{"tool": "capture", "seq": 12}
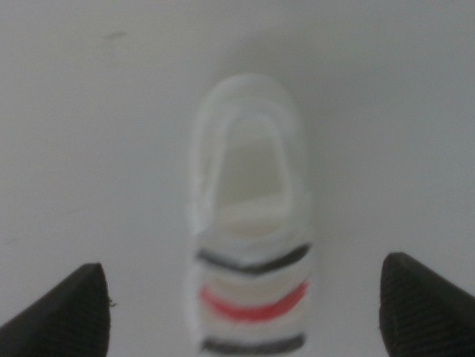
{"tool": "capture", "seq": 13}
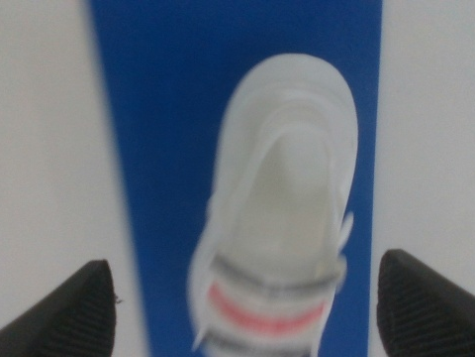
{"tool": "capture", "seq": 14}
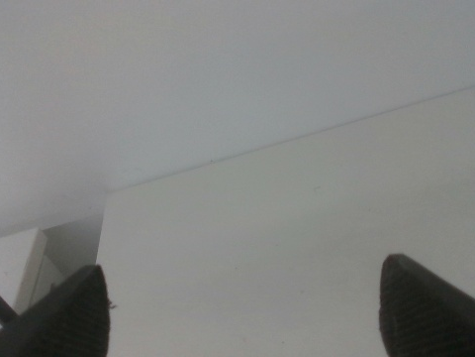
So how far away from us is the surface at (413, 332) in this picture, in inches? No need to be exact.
Roughly 4 inches
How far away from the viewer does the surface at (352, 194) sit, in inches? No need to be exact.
Roughly 20 inches
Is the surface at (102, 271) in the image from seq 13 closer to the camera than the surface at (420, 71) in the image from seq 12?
Yes
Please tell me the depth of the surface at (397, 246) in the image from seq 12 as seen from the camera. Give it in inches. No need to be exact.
Roughly 8 inches
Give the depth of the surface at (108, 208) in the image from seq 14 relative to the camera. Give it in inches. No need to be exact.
Roughly 25 inches
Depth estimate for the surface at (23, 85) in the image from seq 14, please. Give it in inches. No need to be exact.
Roughly 22 inches
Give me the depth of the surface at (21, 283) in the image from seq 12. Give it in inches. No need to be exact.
Roughly 8 inches
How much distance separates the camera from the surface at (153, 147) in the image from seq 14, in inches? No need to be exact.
Roughly 25 inches
